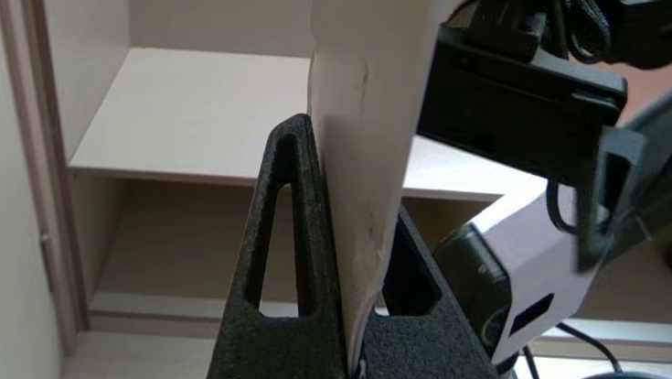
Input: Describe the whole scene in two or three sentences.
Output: A black two-fingered gripper with triangular cut-outs holds the edge of a pale, flat panel that rises up through the middle of the view. Behind it is an open, light-coloured cabinet with a white shelf and an empty-looking compartment below. On the right are black and white mechanical parts with dark cables.
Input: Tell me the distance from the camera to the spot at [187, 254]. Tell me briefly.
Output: About 119.8 cm.
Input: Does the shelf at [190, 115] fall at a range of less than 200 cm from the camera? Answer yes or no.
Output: Yes
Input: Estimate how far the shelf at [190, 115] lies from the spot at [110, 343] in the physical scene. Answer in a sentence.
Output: I get 45.2 cm.
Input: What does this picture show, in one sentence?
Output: A black gripper grasps the edge of a pale flat panel in front of an open cabinet with light shelves, with black and white machinery on the right.
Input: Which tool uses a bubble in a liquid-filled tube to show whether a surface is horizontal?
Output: A spirit level
